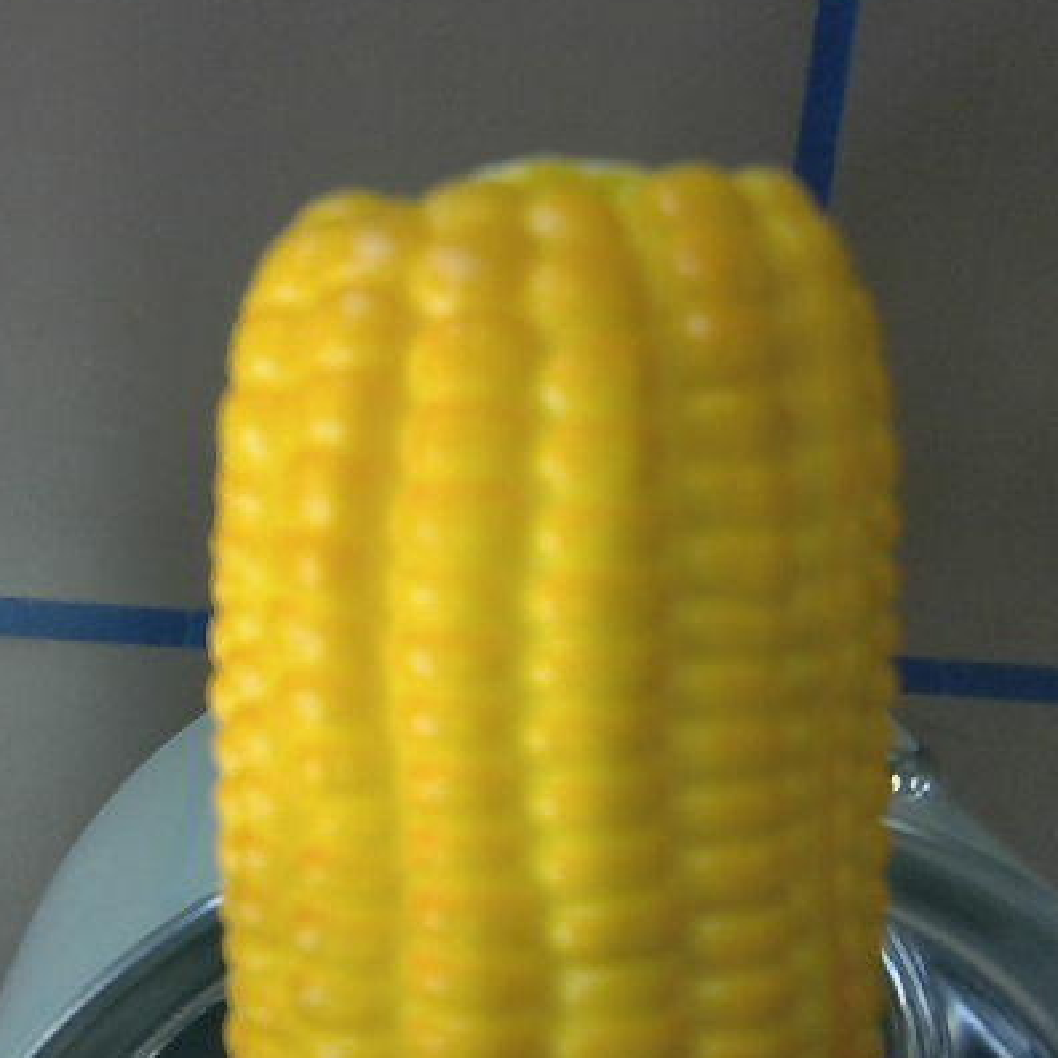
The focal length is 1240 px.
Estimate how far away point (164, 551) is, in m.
0.310
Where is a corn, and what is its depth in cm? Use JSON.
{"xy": [551, 541], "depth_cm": 7.9}
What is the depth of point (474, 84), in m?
0.294
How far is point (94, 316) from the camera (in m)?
0.298
